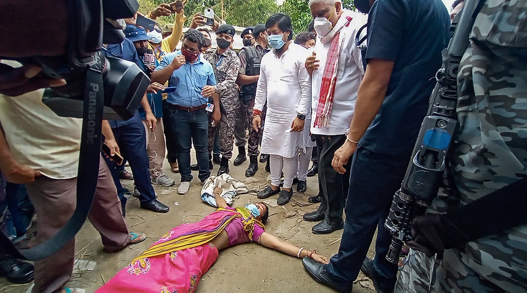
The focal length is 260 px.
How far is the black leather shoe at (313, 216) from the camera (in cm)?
285.7
